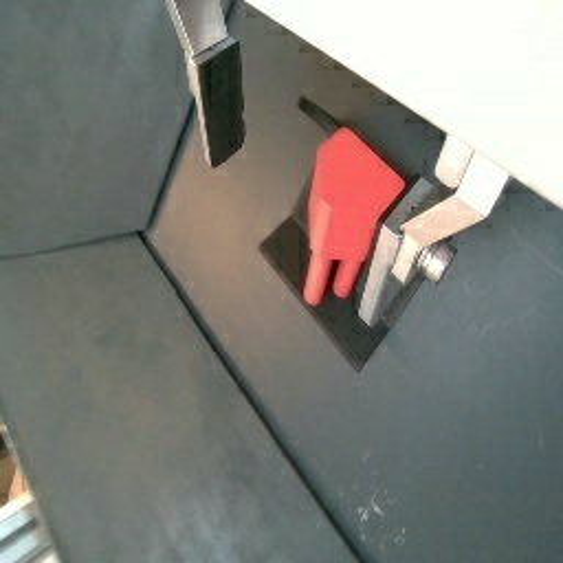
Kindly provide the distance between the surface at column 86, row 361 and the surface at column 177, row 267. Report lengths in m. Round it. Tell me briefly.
Roughly 0.13 meters.

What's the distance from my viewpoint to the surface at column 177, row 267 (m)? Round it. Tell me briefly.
It's 0.42 meters away.

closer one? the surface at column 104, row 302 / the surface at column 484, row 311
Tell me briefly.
The surface at column 484, row 311.

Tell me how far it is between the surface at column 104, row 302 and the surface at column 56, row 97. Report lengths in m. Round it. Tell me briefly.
I get 0.18 meters.

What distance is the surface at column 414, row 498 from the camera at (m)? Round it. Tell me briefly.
About 0.30 meters from the camera.

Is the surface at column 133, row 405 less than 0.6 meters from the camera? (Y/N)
Y.

